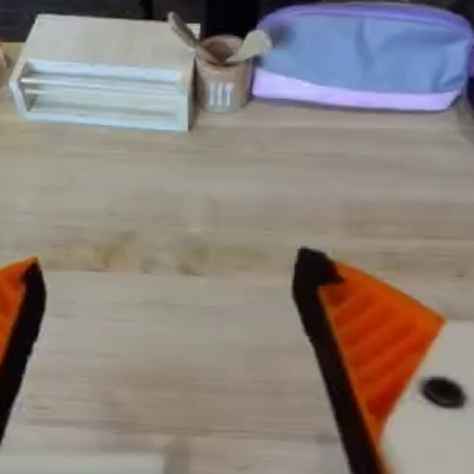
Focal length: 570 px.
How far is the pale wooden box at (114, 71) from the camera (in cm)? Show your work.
Actual size ≈ 19.0 cm
Endpoints: (16, 64), (192, 78)
Apparent size = sqrt((192 - 16)^2 + (78 - 64)^2) = 177 px
Depth = focal length * actual size / apparent size = 570 * 19.0 / 177 = 61.2 cm
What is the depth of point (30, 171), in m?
0.60
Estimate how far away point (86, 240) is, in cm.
55.2
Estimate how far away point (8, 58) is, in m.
0.69
